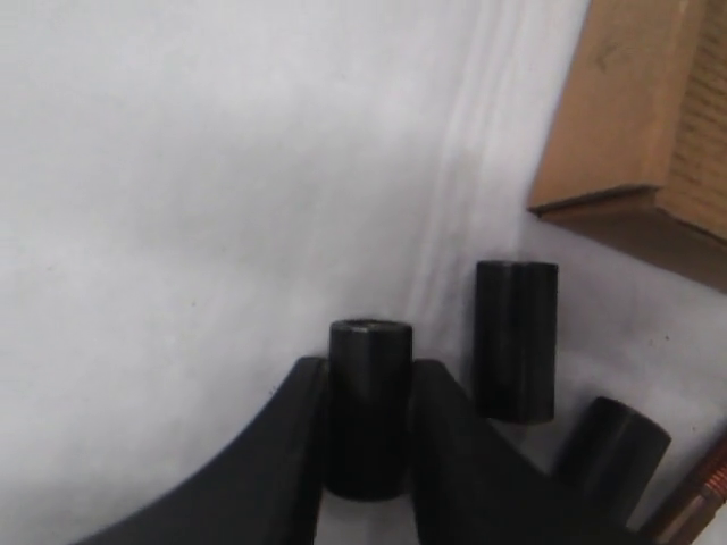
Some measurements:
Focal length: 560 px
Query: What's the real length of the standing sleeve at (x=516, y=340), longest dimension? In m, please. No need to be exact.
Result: 0.03
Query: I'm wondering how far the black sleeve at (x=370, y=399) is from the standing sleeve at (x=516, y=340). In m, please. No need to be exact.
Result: 0.03
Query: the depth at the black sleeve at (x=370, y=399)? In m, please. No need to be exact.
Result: 0.11
